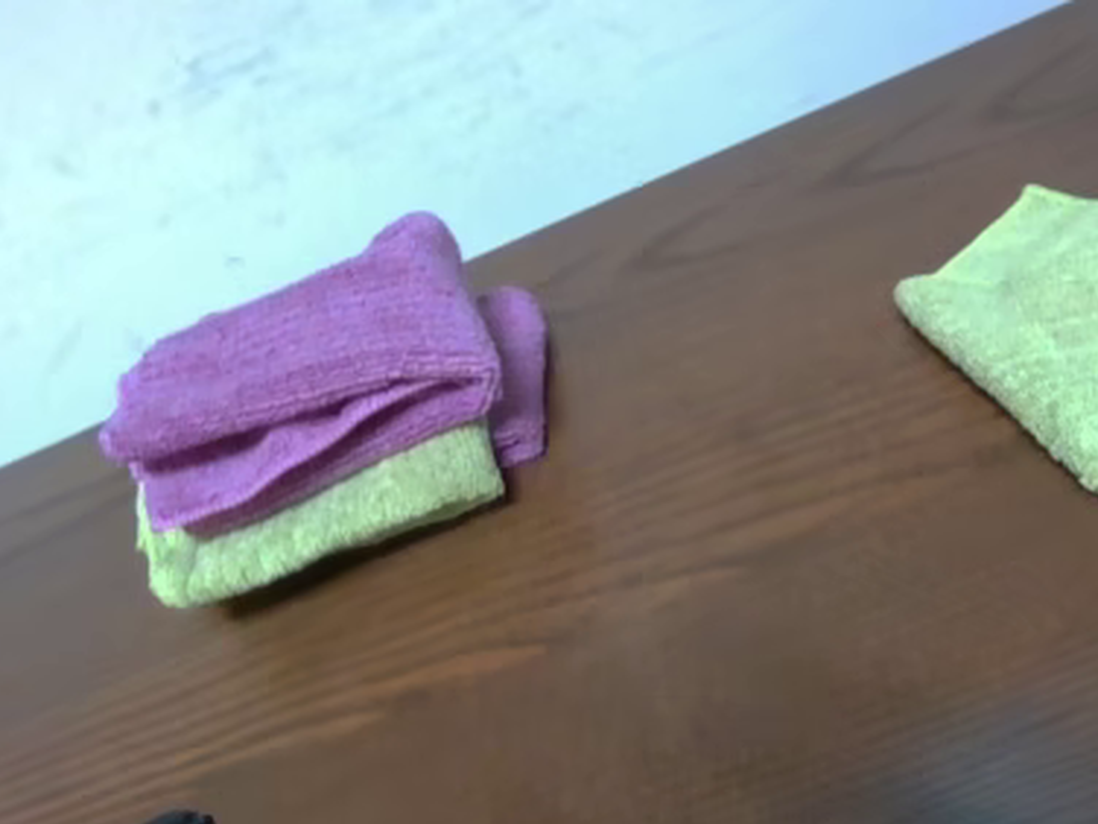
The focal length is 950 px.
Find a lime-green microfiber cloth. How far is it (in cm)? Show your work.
Position in the image: (430, 483)
Opposite edges: (147, 556), (500, 477)
Size in pixels = sqrt((500 - 147)^2 + (556 - 477)^2) = 362 px
Real size: about 14.1 cm
Distance from the camera = focal length * real size / size in pixels = 950 * 14.1 / 362 = 37.0 cm
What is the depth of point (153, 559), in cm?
37.1
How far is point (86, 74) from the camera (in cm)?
50.9
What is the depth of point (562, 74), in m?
0.559
